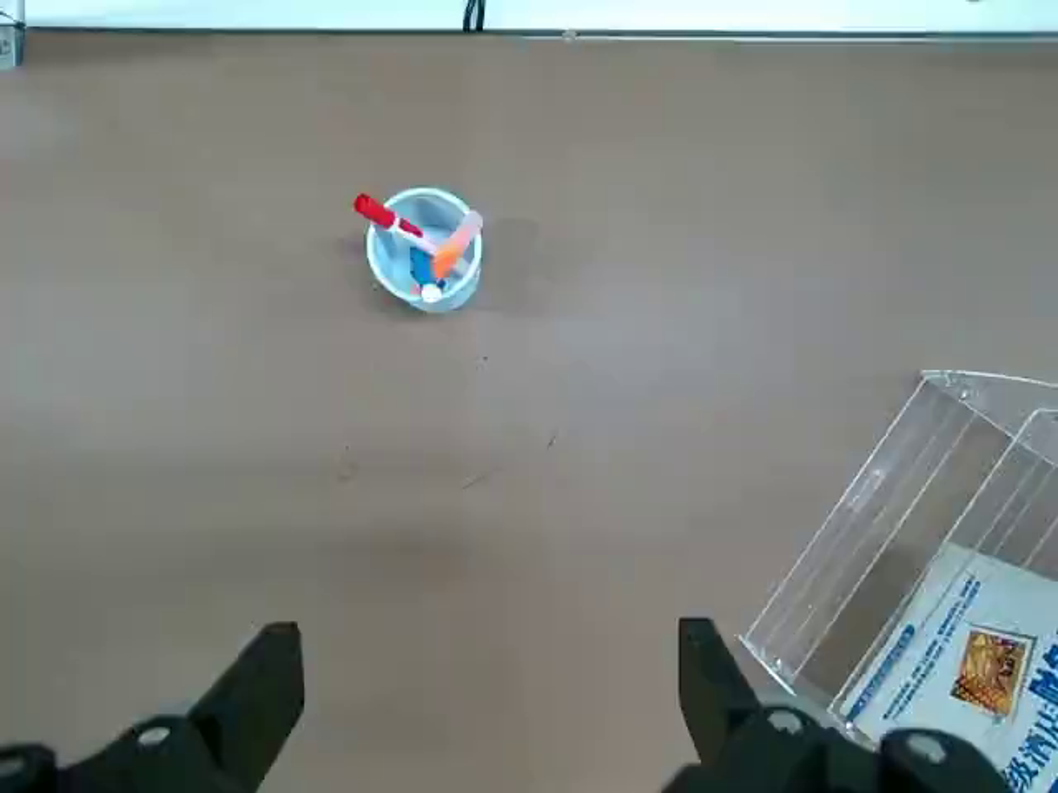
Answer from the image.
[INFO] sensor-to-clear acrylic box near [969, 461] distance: 60.8 cm.
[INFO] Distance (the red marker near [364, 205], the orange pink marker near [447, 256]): 7.9 cm.
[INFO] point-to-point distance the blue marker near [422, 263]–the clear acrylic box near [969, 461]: 54.5 cm.
